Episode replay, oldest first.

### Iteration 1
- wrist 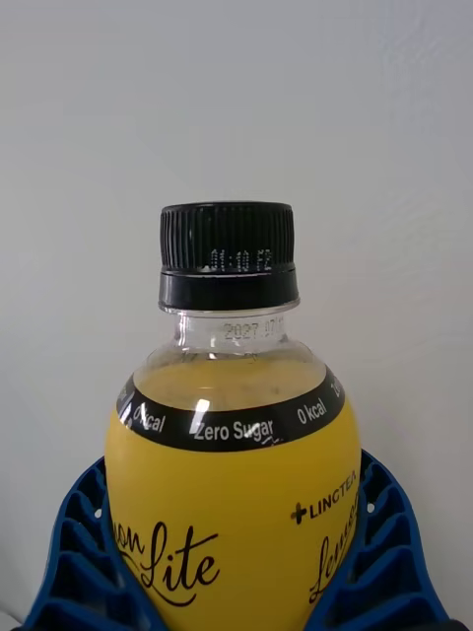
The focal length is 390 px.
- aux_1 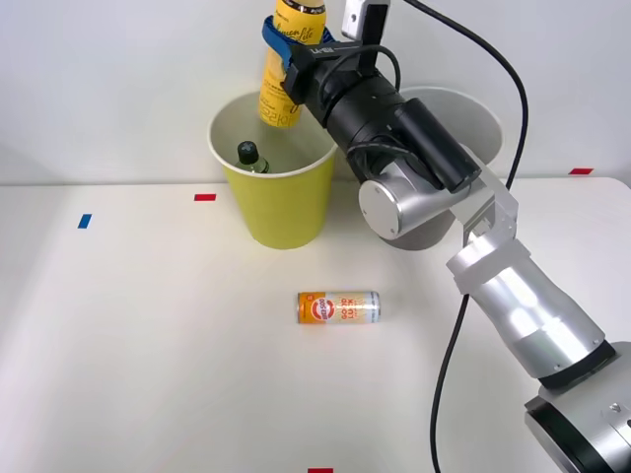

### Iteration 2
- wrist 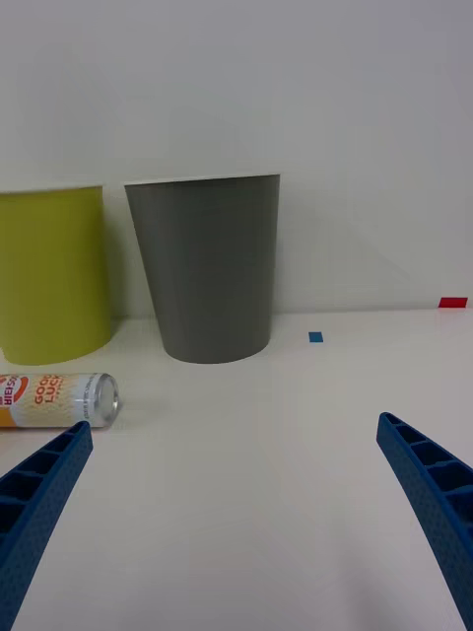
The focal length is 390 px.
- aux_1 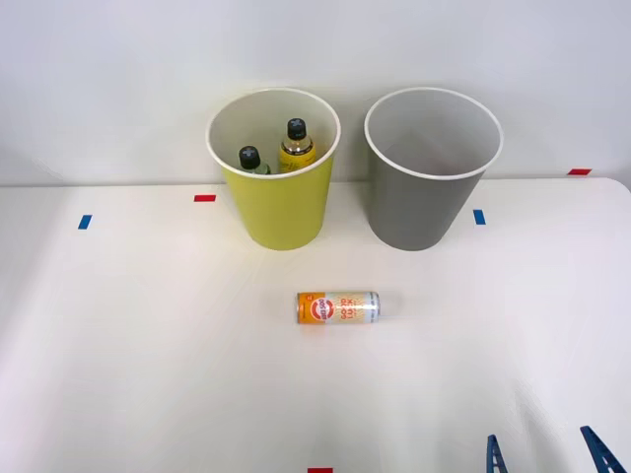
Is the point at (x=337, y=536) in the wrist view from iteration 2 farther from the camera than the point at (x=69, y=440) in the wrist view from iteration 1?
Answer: No
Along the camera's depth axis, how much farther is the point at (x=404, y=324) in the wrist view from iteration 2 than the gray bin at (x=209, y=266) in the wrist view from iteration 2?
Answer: 0.139 m
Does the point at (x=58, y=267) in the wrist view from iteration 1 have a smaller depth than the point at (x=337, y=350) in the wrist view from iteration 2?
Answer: Yes
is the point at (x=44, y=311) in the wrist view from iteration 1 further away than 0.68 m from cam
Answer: No
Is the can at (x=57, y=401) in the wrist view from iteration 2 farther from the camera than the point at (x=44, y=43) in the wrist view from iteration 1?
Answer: Yes
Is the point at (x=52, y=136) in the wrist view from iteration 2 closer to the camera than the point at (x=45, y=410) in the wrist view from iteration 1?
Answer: No
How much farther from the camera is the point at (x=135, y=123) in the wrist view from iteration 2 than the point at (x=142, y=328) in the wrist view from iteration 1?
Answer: 0.261 m
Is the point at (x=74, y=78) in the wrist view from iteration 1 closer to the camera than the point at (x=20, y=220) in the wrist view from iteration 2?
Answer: Yes
